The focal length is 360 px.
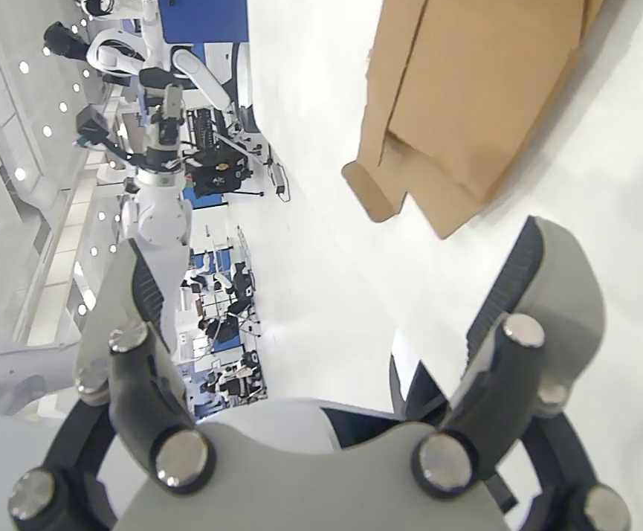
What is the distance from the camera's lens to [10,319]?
15.697ft

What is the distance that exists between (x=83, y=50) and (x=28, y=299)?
4540 millimetres

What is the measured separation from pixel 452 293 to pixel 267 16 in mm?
495

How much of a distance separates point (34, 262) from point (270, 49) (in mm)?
6571

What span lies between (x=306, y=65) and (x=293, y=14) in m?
0.08

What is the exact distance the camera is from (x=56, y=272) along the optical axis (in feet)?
17.89

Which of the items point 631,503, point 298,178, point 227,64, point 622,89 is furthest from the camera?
point 227,64

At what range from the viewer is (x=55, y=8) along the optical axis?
545.0 cm

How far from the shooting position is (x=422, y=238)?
0.877 ft

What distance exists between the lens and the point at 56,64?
5672mm

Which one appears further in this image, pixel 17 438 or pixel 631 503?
pixel 17 438

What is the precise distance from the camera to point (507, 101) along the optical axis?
0.519 feet

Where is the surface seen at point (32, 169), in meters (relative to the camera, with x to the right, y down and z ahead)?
(-4.767, -1.561, 5.310)

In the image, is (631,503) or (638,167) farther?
(631,503)

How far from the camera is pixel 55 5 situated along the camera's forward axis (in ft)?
17.81

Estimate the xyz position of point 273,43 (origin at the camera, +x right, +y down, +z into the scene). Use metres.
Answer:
(-0.067, -0.330, 0.483)

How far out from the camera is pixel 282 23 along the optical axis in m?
0.44

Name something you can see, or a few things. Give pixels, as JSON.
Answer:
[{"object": "carton", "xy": [477, 58]}]
